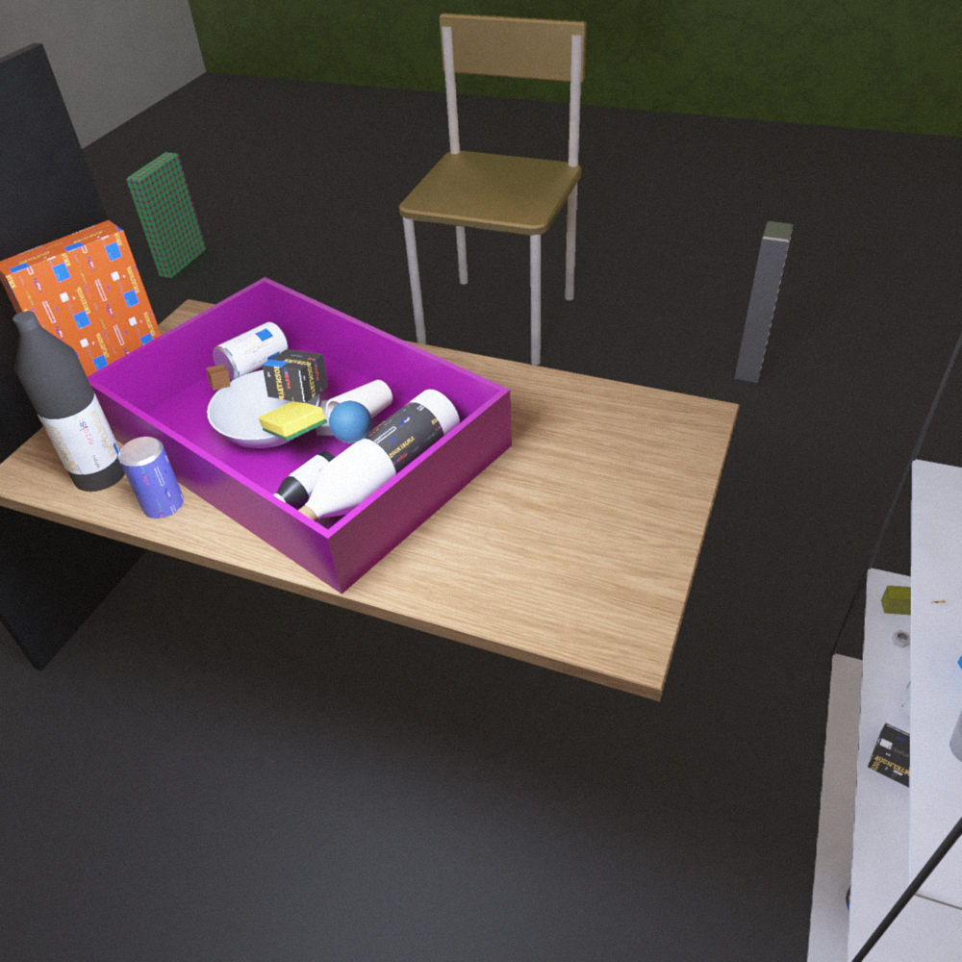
How far from the box @ (85, 293) is the ball @ (350, 421)? Report lengths in meters.
0.52 m.

Give me the depth of the box @ (85, 293). Report lengths in meters.
1.42 m.

i need the depth for the ball @ (350, 421)
Report lengths in meters.
1.31 m.

How much distance separates the camera from the can @ (250, 349)? Report lengths in meters.
1.52 m.

Camera-wise, the block @ (218, 377) or the point at (240, 584), which is closer?
The block @ (218, 377).

Quick one: depth of the point at (625, 792)? Report lengths in meters.
1.63 m.

Can you see whether the point at (747, 694) or the point at (170, 457) is farther from the camera?
The point at (747, 694).

Estimate the camera's range to the point at (300, 541). Report lengths in meters.
1.22 m.

